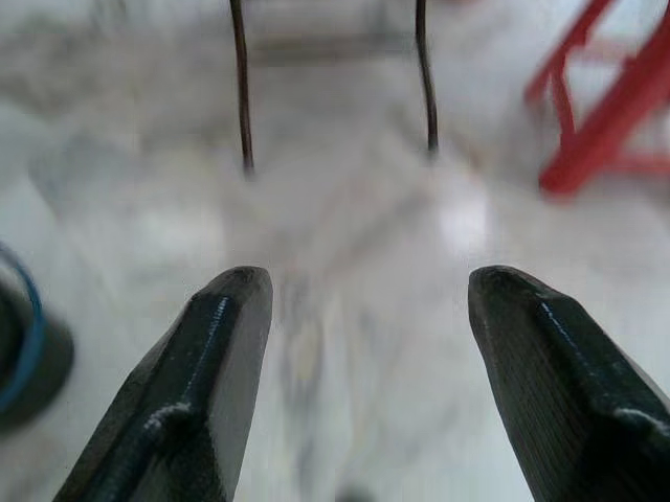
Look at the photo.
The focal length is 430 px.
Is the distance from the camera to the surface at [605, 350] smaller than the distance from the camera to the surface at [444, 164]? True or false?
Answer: true
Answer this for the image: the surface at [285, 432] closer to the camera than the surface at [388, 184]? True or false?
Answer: true
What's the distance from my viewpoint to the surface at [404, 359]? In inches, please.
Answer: 29.7
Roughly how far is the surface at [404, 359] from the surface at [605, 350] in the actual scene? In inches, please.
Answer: 28.3
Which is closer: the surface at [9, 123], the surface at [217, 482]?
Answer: surface at [217, 482]
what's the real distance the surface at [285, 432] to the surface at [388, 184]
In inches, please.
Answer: 20.8
